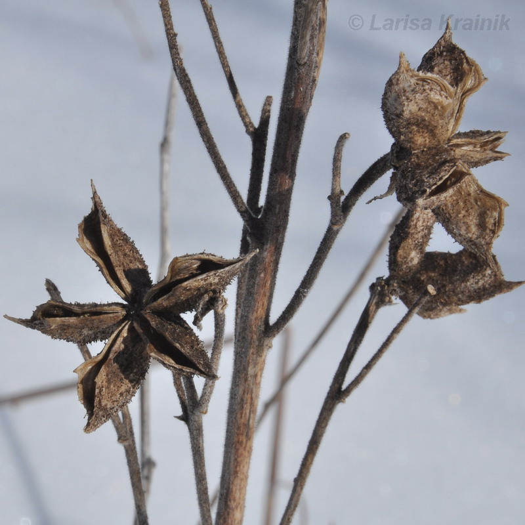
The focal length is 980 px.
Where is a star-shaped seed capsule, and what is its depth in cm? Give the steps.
Location: (133, 315)
Edge pixels: (78, 394), (192, 254)
Apparent span = sqrt((192 - 78)**2 + (394 - 254)**2) = 181 px
Actual span ~ 1.7 cm
Distance from the camera = focal length * actual span / apparent span = 980 * 1.7 / 181 = 9.2 cm
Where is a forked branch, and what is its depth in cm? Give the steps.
Location: (330, 233)
Edge pixels: (275, 335), (385, 154)
Apparent span = sqrt((385 - 275)**2 + (335 - 154)**2) = 212 px
Actual span ~ 2.1 cm
Distance from the camera = focal length * actual span / apparent span = 980 * 2.1 / 212 = 9.7 cm
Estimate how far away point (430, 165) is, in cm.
8.9
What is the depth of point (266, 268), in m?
0.100
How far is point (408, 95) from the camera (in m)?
0.088
